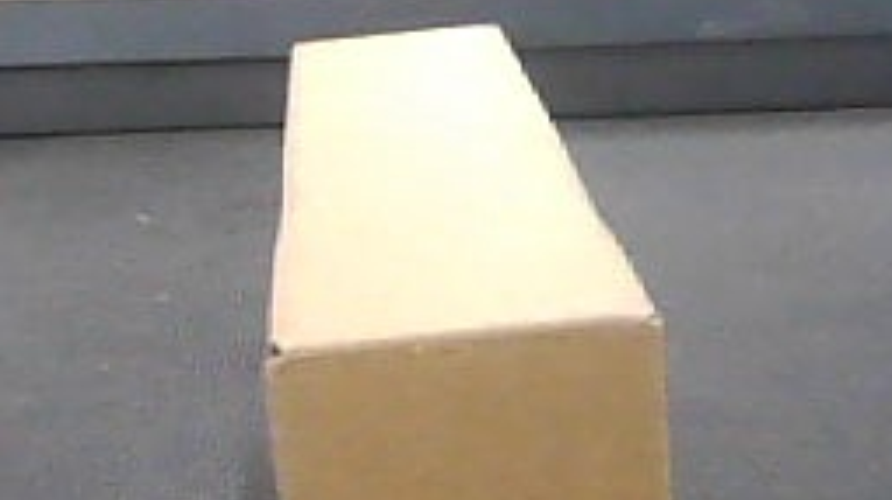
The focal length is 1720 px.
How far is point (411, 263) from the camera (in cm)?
26.2
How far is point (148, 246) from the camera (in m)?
0.772
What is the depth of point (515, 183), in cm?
30.4
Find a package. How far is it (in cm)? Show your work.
Position in the image: (466, 347)
Edge pixels: (276, 482), (667, 456)
Size in pixels = √((667 − 276)² + (482 − 456)²) = 392 px
Actual size ≈ 5.5 cm
Distance = focal length × actual size / size in pixels = 1720 × 5.5 / 392 = 24.1 cm
